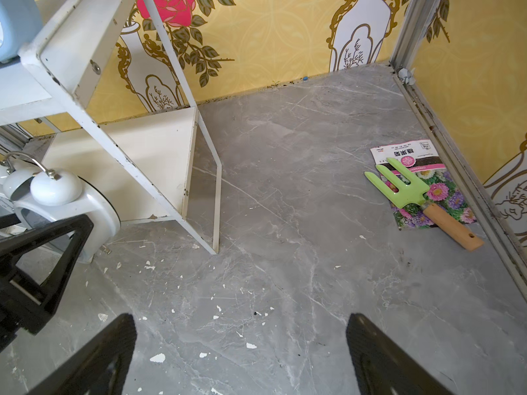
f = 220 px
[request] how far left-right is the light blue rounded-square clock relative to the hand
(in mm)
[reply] 180 millimeters to the left
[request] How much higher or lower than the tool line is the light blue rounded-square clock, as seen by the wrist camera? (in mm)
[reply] 122 millimeters up
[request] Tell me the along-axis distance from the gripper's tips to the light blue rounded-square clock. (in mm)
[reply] around 143 millimeters
